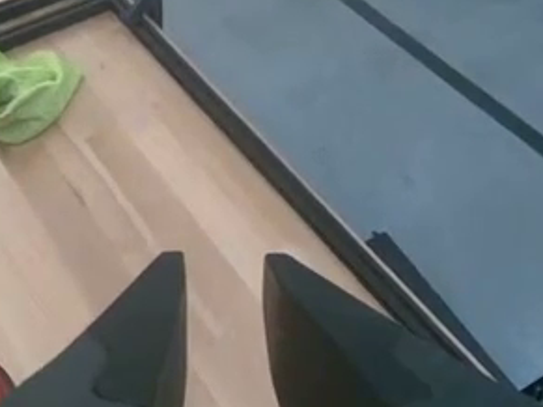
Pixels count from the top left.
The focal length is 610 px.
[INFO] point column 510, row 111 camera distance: 6.8 feet
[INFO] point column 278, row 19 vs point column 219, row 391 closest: Point column 219, row 391
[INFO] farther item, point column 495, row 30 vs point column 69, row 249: Point column 495, row 30
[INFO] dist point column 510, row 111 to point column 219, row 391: 5.8 feet
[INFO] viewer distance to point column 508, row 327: 5.3 feet
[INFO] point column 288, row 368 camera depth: 0.3 feet
